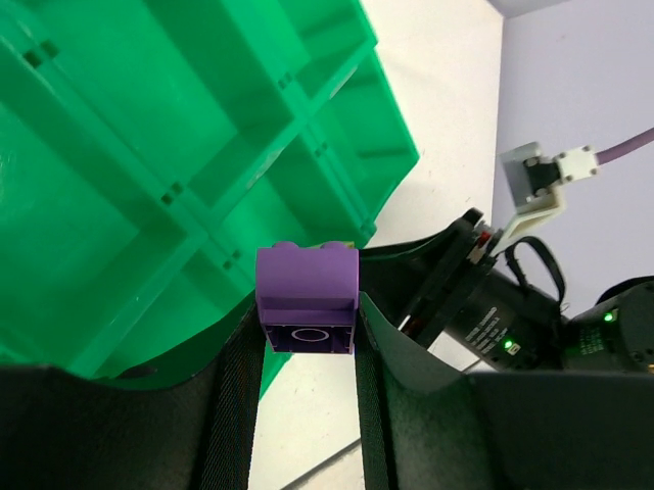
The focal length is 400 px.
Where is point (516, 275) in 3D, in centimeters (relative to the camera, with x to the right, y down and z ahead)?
(12.7, 1.8, 26.5)

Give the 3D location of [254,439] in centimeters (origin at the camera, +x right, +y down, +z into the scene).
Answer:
(-7.3, 19.8, 41.1)

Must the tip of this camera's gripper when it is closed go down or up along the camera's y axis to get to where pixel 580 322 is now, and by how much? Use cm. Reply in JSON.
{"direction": "down", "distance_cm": 2.3}

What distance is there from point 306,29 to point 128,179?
24.6 centimetres

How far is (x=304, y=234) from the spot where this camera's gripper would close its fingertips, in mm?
282

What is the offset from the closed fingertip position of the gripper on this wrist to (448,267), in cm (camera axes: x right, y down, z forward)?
(7.9, -0.6, 9.0)

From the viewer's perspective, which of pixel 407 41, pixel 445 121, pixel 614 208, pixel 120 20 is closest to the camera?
pixel 120 20

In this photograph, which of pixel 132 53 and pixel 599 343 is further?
pixel 132 53

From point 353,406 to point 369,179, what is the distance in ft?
0.983

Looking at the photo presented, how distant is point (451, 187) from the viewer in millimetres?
681

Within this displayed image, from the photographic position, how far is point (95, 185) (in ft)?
0.865

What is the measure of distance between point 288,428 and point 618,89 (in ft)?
2.539

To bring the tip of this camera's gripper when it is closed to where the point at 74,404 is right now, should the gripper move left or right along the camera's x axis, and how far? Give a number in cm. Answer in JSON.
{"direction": "left", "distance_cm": 2.0}

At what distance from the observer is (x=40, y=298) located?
255 mm

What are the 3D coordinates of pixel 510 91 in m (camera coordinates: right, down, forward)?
(0.378, -0.320, 0.812)

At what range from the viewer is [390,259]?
26.1cm

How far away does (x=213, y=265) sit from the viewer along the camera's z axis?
270 millimetres

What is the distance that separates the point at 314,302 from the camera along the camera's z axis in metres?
0.122

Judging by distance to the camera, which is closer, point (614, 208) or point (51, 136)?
point (51, 136)

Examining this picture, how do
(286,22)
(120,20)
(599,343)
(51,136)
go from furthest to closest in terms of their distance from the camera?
(286,22) → (120,20) → (51,136) → (599,343)

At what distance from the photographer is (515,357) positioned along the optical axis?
0.248 meters

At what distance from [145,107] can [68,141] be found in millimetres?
82

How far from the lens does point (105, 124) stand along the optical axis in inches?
8.14

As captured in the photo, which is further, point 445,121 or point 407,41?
point 445,121

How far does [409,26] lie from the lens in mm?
543

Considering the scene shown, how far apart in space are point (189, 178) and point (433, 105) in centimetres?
43.0

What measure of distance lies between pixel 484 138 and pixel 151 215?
0.688 m
